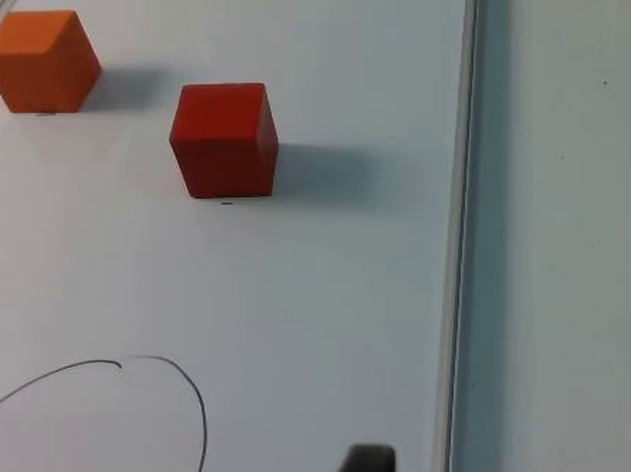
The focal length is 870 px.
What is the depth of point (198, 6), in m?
0.689
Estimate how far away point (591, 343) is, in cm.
46.0
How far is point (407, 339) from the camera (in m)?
0.466
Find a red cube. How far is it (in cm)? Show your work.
Position in the image: (222, 135)
Opposite edges: (223, 85), (225, 197)
Size in pixels = √((225 - 223)² + (197 - 85)²) = 112 px
Actual size ≈ 6.7 cm
Depth = focal length · actual size / size in pixels = 870 · 6.7 / 112 = 52.0 cm
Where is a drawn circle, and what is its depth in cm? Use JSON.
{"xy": [168, 364], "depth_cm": 46.6}
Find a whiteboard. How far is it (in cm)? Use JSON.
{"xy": [302, 303], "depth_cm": 48.7}
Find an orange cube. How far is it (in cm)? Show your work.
Position in the image: (40, 63)
Opposite edges: (40, 12), (40, 112)
Size in pixels = 112 - 12 = 100 px
Actual size ≈ 6.7 cm
Depth = focal length · actual size / size in pixels = 870 · 6.7 / 100 = 58.3 cm
